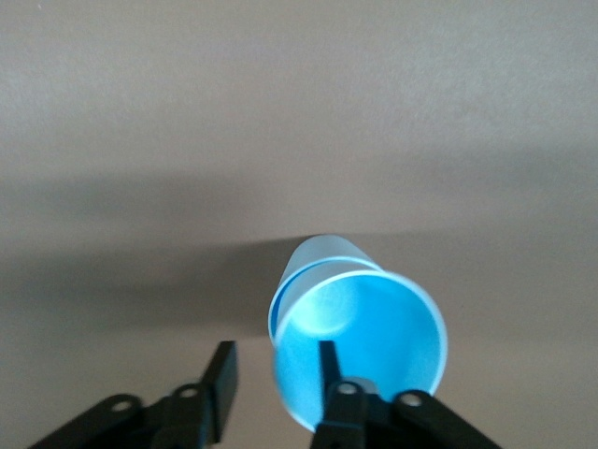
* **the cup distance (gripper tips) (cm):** 9.8
